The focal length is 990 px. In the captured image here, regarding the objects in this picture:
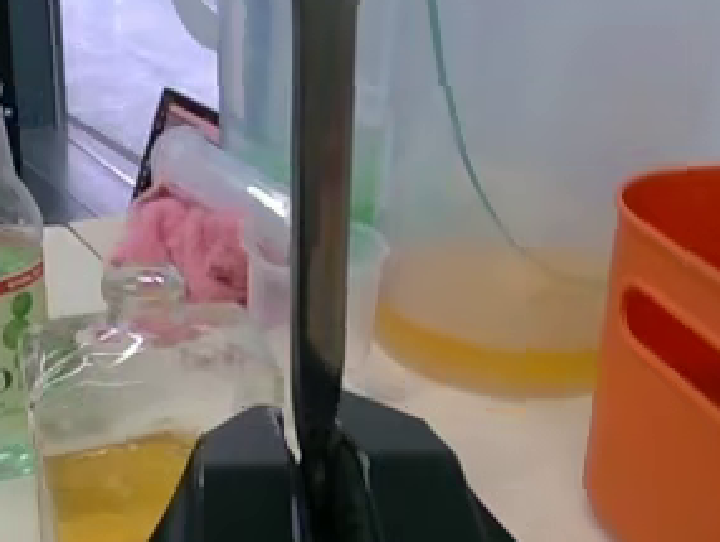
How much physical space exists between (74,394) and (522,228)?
27.7 cm

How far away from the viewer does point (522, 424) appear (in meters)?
0.542

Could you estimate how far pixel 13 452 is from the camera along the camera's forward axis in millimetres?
439

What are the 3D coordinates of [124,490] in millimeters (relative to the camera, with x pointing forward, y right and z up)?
(349, -86, -80)

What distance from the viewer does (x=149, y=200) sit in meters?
0.696

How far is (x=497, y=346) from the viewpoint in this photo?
1.806 feet

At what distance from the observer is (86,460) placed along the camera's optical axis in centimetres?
34.7

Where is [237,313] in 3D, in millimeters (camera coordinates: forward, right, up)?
(367, -46, -16)

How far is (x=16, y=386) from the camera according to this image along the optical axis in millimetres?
429

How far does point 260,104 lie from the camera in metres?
0.671

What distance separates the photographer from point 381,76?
0.570 meters

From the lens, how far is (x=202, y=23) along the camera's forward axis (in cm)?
70.3

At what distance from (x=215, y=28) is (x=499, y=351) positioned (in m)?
0.310

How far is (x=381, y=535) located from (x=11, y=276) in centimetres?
38.0

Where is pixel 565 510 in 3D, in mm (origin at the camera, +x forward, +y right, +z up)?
(473, 95, -112)

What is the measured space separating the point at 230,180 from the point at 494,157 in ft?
0.629
